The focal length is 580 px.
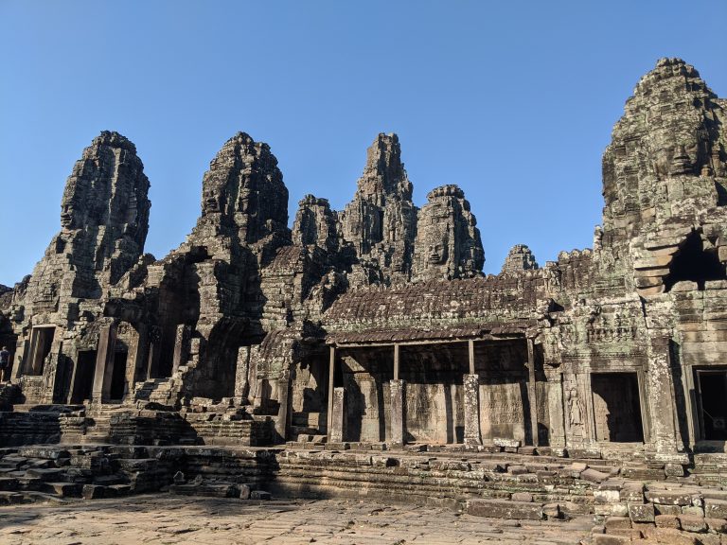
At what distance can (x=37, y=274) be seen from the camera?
32.3 metres

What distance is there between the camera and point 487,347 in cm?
1814

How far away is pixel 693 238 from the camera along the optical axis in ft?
49.6

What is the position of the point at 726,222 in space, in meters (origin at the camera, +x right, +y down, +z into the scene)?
(8.95, -1.22, 14.41)

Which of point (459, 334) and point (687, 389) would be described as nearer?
point (687, 389)

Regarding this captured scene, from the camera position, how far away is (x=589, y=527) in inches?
335

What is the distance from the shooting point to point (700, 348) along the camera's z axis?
510 inches

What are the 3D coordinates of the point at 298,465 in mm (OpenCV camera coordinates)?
(-1537, 4589, 13867)

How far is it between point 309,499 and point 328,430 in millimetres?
5128

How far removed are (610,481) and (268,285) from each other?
57.4 feet

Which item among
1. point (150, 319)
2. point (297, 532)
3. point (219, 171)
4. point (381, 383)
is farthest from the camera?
point (219, 171)

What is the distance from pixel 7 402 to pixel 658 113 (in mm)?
27256

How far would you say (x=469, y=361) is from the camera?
53.1 feet

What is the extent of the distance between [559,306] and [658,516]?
10319mm

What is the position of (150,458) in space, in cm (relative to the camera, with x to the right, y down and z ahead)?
(-500, 438, 1377)

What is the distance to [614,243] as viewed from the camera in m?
18.5

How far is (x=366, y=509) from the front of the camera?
10.7m

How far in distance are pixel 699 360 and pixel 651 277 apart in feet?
8.66

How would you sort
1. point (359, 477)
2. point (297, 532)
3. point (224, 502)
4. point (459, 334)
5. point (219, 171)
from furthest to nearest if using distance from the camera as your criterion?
point (219, 171) → point (459, 334) → point (359, 477) → point (224, 502) → point (297, 532)

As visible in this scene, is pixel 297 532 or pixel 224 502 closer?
pixel 297 532

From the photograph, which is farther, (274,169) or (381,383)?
(274,169)

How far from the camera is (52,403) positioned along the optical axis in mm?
25125

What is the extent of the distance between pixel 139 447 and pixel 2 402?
46.6ft
